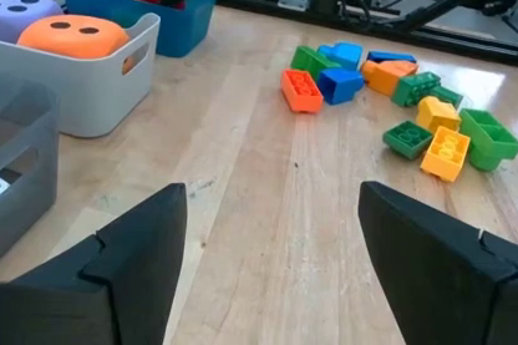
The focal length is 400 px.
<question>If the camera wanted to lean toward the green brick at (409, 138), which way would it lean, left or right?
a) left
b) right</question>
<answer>b</answer>
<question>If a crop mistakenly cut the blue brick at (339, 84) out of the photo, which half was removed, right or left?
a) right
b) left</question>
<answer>a</answer>
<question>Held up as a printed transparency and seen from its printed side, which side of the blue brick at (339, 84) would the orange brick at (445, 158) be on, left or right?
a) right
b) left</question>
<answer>a</answer>
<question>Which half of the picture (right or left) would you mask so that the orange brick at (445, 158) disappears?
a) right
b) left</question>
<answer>a</answer>
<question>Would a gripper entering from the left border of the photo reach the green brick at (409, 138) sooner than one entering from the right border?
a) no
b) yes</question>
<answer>a</answer>
